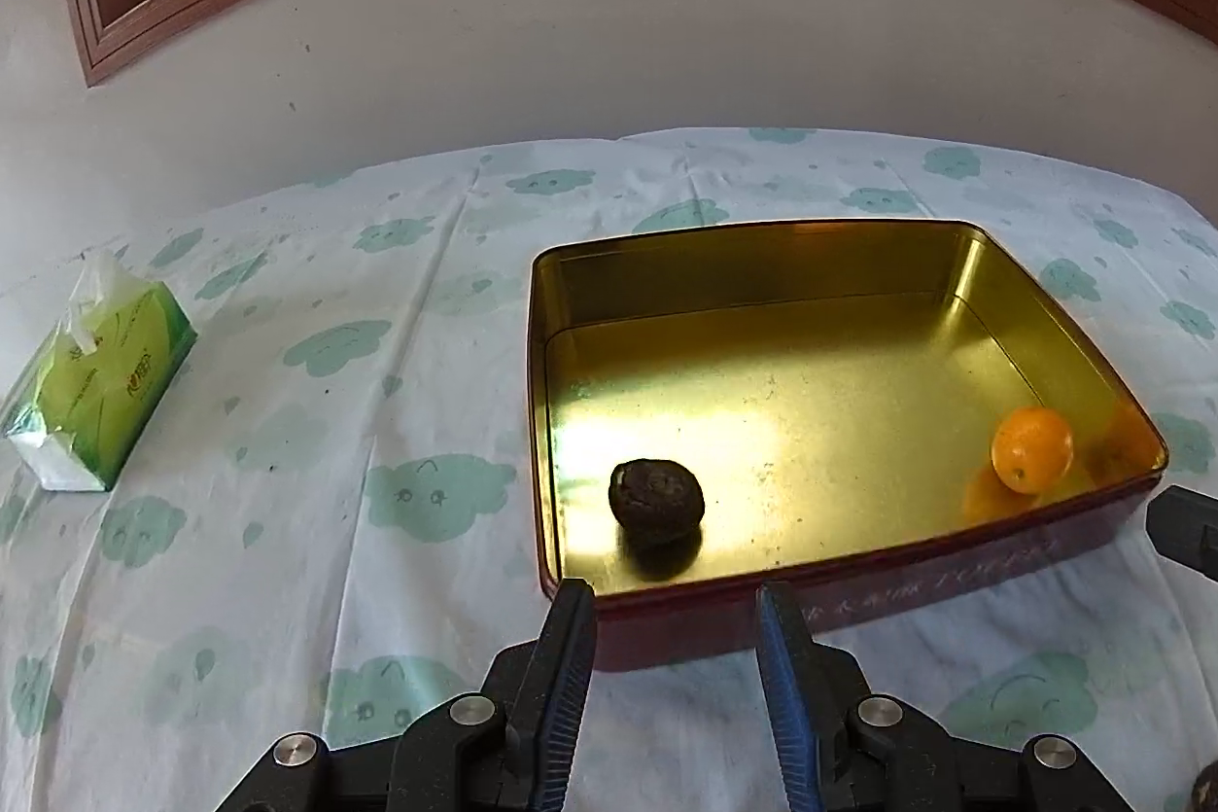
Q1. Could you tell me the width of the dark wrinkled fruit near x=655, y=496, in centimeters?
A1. 3.2 cm or so.

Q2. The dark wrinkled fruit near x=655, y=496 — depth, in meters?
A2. Roughly 0.203 m.

